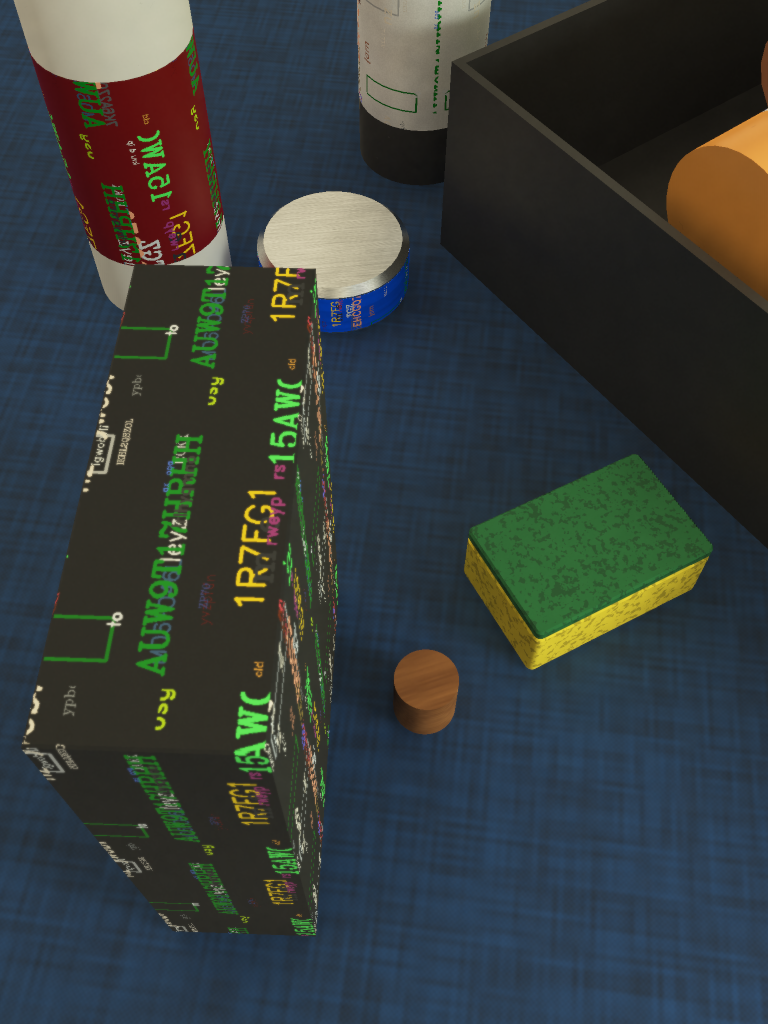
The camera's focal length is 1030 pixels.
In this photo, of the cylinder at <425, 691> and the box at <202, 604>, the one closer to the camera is the box.
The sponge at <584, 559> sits 455 mm from the camera.
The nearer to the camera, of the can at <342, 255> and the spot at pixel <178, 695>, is the spot at pixel <178, 695>.
